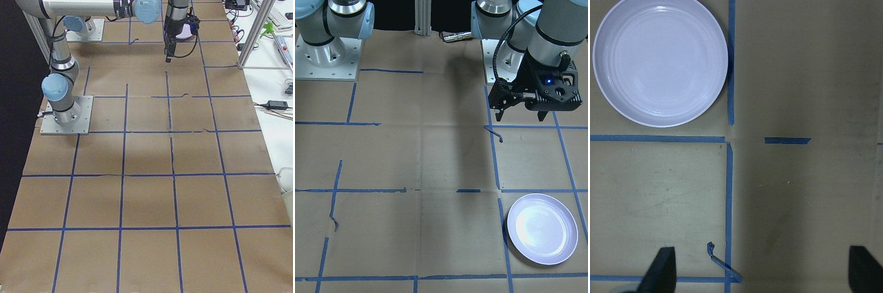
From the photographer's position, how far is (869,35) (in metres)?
0.44

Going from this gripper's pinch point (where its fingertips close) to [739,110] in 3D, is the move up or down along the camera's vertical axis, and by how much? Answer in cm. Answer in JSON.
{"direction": "up", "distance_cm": 11.6}

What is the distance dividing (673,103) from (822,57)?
9.67 inches

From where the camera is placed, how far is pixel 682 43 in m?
0.44

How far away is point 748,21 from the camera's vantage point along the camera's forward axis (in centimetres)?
43.6

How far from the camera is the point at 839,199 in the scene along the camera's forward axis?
1.530 feet

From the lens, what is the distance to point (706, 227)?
18.72 inches

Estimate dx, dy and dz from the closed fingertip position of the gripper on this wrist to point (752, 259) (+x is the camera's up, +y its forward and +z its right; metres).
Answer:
(-0.135, 0.321, 0.011)

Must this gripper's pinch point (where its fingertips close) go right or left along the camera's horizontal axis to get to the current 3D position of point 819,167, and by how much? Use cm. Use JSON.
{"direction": "right", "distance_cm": 12.0}

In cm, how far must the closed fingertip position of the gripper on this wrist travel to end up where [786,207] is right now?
32.0

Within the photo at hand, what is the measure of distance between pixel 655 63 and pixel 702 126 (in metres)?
0.12

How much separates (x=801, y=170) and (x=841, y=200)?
86 mm

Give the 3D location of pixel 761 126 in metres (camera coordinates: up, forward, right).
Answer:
(0.032, 0.455, 0.041)

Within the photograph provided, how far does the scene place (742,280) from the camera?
485mm

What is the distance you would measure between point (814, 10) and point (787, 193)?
0.29 meters

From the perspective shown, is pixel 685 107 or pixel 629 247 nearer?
pixel 685 107

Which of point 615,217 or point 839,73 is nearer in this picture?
point 839,73

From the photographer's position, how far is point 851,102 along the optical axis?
1.471 feet

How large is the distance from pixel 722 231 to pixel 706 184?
84 millimetres

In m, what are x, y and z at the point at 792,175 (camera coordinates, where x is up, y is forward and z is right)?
(-0.047, 0.463, 0.093)

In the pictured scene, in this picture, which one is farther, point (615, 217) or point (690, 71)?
point (615, 217)

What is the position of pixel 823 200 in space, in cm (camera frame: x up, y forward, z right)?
(-9.0, 46.7, 14.6)

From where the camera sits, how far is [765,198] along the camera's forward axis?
1.536 ft

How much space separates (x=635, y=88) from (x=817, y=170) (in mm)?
320

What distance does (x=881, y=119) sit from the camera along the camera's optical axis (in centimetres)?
45.0
